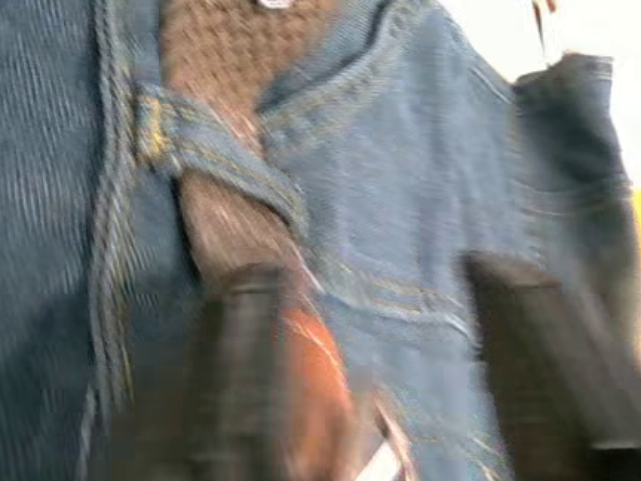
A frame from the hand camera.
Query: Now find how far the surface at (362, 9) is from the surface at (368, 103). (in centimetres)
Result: About 3.7 centimetres.
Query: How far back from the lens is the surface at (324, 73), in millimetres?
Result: It's 178 millimetres away.
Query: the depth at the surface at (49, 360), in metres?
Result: I'd say 0.092 metres.
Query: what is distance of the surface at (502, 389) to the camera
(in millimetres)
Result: About 77 millimetres.
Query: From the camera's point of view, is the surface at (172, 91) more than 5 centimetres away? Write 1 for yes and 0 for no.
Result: 1
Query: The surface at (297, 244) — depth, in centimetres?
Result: The surface at (297, 244) sits about 13.8 centimetres away.
